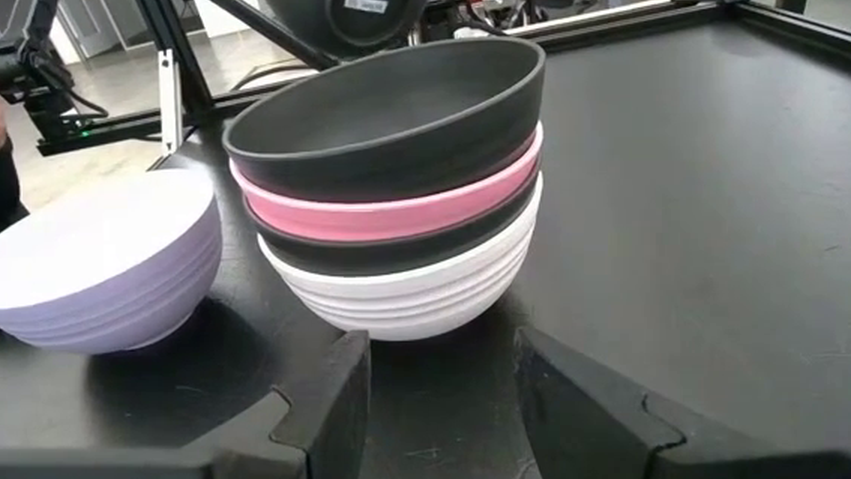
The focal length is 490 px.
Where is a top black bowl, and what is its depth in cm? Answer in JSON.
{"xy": [339, 155], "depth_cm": 16.8}
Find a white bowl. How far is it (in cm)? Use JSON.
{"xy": [69, 269], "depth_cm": 33.6}
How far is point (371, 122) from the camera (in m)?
0.298
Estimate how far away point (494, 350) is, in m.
0.258
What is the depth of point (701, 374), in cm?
22.0
